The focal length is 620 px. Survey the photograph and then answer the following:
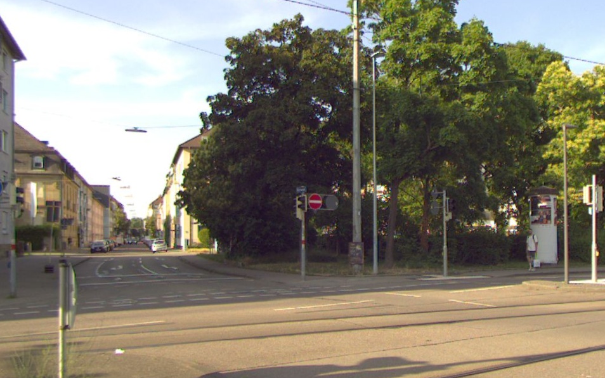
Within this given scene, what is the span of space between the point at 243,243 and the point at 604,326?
28342mm

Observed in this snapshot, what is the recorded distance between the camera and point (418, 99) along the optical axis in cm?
2438

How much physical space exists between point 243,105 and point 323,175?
5.38m

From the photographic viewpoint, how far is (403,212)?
41216 mm

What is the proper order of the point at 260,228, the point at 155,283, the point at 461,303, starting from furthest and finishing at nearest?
1. the point at 260,228
2. the point at 155,283
3. the point at 461,303

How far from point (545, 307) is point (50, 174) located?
259 feet

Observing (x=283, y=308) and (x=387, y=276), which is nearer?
(x=283, y=308)

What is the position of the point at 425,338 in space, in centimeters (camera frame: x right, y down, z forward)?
(171, 198, 841)

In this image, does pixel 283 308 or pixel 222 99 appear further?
pixel 222 99

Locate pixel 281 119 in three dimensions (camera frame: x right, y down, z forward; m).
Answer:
(-1.02, -3.43, 32.83)

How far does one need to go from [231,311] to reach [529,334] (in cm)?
564

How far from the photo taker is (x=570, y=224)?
35.6 metres

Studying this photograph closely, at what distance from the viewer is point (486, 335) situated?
866 cm

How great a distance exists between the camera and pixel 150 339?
901cm

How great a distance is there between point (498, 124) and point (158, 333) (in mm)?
20689

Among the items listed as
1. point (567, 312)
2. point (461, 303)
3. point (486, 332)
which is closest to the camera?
point (486, 332)

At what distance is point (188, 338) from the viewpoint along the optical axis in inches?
348

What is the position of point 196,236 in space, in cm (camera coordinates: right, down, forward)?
(-1289, 569, 7748)

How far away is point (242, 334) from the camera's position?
359 inches

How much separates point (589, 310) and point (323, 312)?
5.01 m

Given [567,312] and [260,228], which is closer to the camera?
[567,312]

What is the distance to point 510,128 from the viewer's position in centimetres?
2554

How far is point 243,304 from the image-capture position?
13092mm
